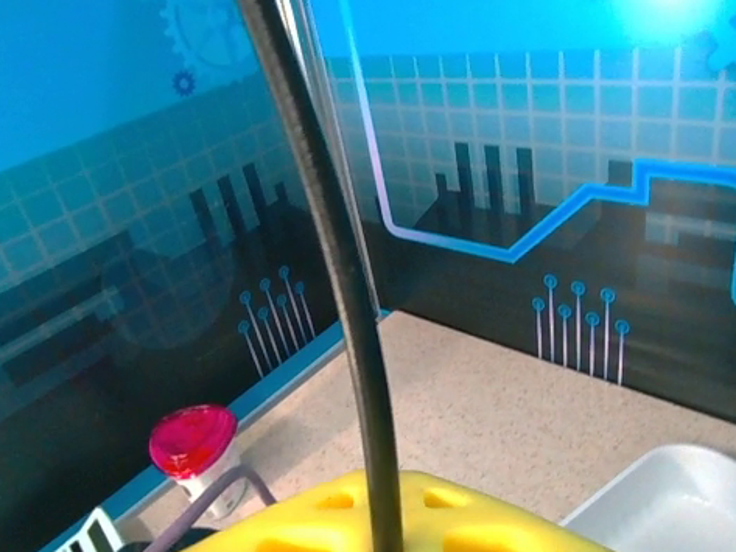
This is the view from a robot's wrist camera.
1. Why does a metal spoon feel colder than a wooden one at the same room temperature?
Metal conducts heat away from your hand faster than wood does.
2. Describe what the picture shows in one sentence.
A speckled beige surface sits in a corner between blue and black walls with technology-themed graphics, with a red-topped white object at the left, a white tray at the right, and a yellow part and dark cable in the foreground.
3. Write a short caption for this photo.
Robot's view of a workspace corner
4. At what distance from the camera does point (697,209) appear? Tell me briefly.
Looks like 58.3 cm.
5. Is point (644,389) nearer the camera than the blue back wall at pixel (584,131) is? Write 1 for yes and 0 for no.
0
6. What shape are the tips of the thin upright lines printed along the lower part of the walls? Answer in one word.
Circular
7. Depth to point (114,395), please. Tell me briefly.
About 74.6 cm from the camera.
